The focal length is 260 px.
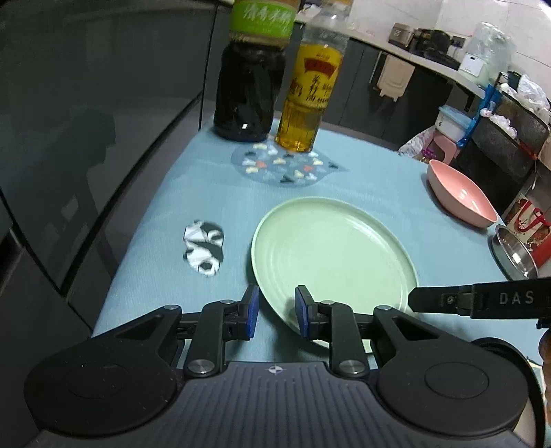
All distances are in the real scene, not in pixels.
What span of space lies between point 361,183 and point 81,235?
1.166 ft

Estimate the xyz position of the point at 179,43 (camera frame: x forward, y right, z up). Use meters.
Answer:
(0.396, -0.196, 0.381)

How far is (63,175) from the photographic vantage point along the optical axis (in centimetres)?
19.4

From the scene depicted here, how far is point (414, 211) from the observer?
0.965ft

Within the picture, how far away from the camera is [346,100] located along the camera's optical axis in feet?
4.745

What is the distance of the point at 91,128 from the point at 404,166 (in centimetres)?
45.8

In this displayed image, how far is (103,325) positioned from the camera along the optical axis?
12.8 centimetres

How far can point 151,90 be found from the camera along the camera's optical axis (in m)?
0.358

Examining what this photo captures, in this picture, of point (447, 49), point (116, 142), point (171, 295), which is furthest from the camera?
point (447, 49)

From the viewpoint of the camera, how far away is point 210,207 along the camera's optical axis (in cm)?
22.0

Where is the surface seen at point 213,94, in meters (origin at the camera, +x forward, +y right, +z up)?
(0.867, -0.237, 0.519)

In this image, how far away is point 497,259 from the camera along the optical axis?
0.274 meters

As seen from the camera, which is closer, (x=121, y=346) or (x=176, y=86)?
(x=121, y=346)

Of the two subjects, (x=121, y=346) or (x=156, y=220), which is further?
(x=156, y=220)

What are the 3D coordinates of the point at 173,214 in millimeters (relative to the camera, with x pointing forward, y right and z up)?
(205, -86, 14)

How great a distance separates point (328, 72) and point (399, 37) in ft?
5.921

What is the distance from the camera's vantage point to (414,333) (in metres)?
0.077

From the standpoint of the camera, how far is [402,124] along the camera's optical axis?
151.1 centimetres

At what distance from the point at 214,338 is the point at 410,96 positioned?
5.927 feet

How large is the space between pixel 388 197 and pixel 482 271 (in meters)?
0.163

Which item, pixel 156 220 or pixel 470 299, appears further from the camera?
pixel 156 220

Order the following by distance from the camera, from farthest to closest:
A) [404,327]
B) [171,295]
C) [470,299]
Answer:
[171,295] → [470,299] → [404,327]

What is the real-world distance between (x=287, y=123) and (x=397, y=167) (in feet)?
0.640
